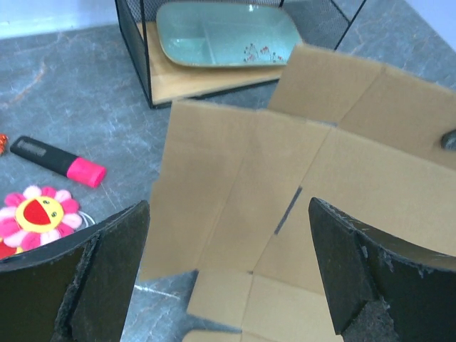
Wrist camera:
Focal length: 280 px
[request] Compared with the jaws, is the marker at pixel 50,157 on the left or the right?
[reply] left
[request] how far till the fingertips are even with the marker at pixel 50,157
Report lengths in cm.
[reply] around 12.9 centimetres
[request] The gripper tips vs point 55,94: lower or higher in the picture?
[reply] lower
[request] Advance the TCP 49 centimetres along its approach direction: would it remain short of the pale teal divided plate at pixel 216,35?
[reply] no
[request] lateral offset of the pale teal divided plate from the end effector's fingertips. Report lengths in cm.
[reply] 2.2 centimetres left
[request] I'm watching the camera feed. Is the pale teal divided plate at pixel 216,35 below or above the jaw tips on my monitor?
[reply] above
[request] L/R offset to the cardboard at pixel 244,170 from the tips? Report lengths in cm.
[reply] 1.2 centimetres right
